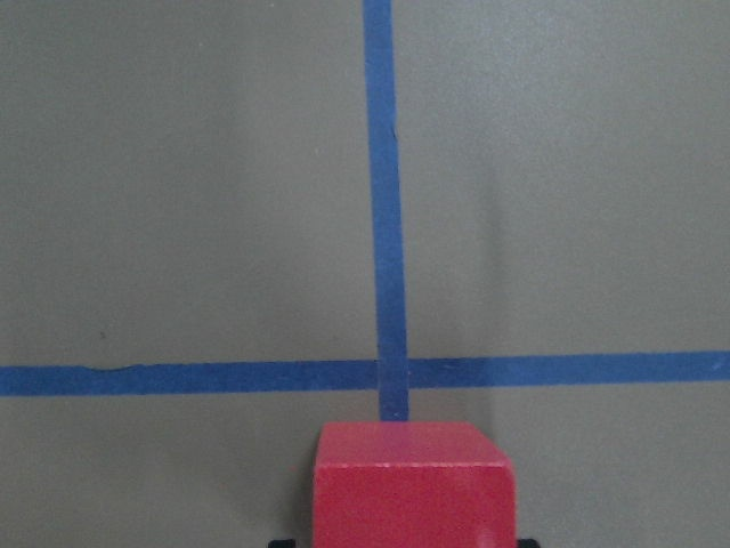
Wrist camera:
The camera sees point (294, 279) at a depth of 18cm.
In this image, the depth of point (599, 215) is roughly 18cm.
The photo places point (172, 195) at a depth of 18cm.
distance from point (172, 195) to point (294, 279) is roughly 5cm
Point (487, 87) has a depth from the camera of 19cm.
